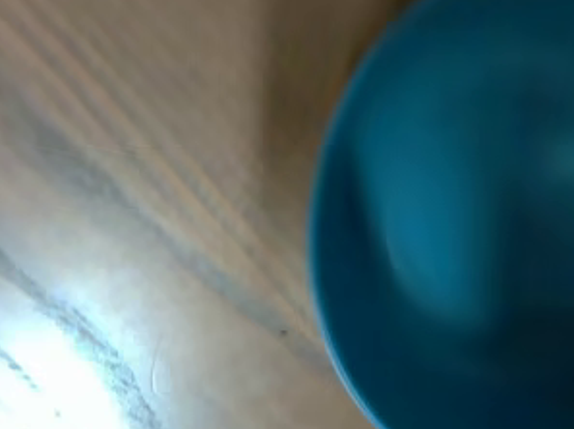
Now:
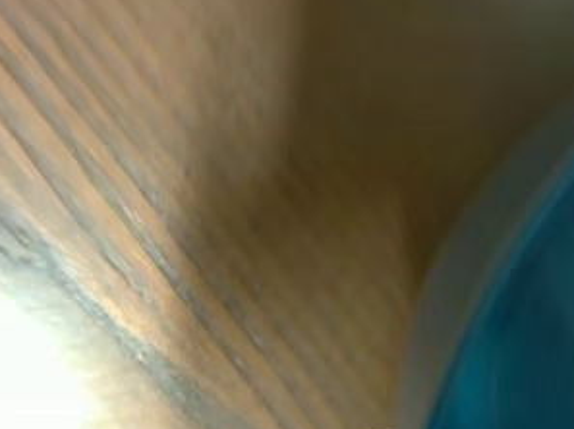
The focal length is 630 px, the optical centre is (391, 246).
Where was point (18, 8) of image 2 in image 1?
[72, 5]
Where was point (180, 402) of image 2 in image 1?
[216, 289]
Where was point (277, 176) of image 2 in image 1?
[274, 114]
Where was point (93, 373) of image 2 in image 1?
[152, 269]
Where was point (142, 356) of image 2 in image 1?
[185, 255]
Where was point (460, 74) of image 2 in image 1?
hidden
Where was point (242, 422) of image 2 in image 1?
[264, 303]
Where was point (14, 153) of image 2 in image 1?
[81, 112]
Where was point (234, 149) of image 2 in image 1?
[240, 96]
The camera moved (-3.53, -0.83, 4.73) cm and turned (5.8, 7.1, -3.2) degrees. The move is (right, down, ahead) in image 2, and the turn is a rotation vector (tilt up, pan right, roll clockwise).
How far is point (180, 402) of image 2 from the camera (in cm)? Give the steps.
Same point in image 1: (216, 289)
Lens distortion: small
Without the rotation = (216, 289) rotated by (-5.8, -7.1, 3.2) degrees = (122, 344)
Shift in x = 122 - 180 = -58 px
Pixels from centre = 122 - 391 = -269 px
Depth = (focal length * move right - pixels from centre * move ahead) / shift = (630 * (-3.53) - (-269) * 4.73) / (-58) = (-2223.9 - (-1272.37)) / (-58) = -951.53 / (-58) = 16.4 cm
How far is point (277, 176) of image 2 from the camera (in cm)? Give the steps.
Same point in image 1: (274, 114)
Lens distortion: small
Without the rotation = (274, 114) rotated by (-5.8, -7.1, 3.2) degrees = (200, 168)
Shift in x = 200 - 277 = -77 px
Pixels from centre = 200 - 391 = -191 px
Depth = (focal length * move right - pixels from centre * move ahead) / shift = (630 * (-3.53) - (-191) * 4.73) / (-77) = (-2223.9 - (-903.43)) / (-77) = -1320.47 / (-77) = 17.1 cm
